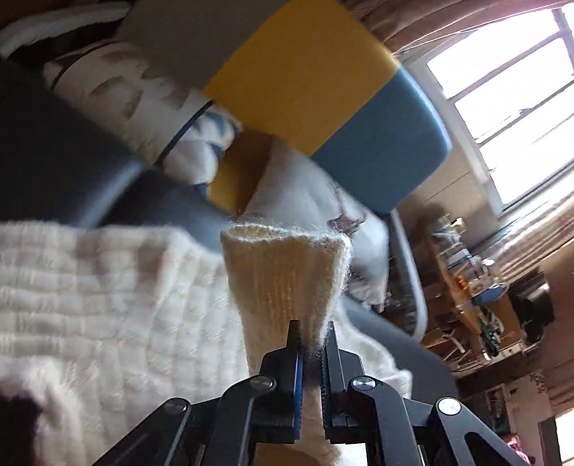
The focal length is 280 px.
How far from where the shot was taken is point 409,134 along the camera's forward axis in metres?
0.81

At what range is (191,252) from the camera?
240mm

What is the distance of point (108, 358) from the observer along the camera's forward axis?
0.469 feet

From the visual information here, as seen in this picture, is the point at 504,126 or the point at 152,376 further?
the point at 504,126

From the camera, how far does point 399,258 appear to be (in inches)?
33.41

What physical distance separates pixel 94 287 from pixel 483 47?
145.0 centimetres

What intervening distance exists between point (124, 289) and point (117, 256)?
27mm

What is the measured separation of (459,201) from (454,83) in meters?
0.62

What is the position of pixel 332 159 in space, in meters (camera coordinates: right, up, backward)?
(0.138, 0.228, -0.830)

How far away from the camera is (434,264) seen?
1109 millimetres

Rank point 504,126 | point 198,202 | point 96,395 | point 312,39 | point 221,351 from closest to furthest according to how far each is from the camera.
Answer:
point 96,395 < point 221,351 < point 198,202 < point 312,39 < point 504,126

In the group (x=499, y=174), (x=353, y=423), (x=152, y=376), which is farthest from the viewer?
(x=499, y=174)

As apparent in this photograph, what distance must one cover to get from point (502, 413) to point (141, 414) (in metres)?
2.89

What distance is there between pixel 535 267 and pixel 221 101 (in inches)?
94.73

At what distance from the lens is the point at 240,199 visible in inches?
27.25

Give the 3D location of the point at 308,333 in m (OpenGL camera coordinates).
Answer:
(0.008, -0.040, -0.105)

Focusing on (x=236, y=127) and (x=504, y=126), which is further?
(x=504, y=126)

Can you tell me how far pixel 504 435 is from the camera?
137.9cm

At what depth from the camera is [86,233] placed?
0.615 feet

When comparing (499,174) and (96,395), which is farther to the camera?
(499,174)

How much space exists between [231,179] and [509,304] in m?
2.21

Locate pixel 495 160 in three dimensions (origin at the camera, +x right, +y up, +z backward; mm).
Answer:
(1097, 414, -1140)

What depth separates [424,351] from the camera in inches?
21.66
